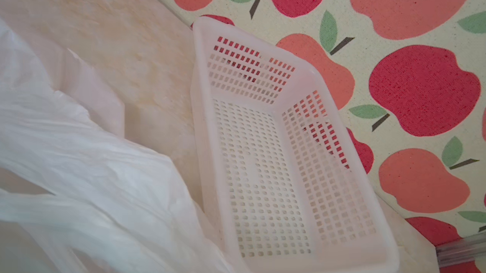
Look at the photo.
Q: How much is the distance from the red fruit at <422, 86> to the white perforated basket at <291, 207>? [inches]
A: 12.9in.
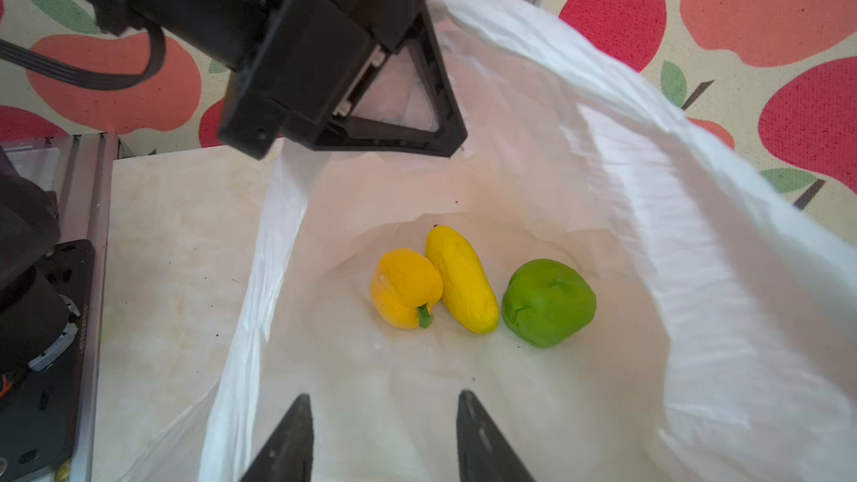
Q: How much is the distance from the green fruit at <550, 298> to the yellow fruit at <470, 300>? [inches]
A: 2.7in.
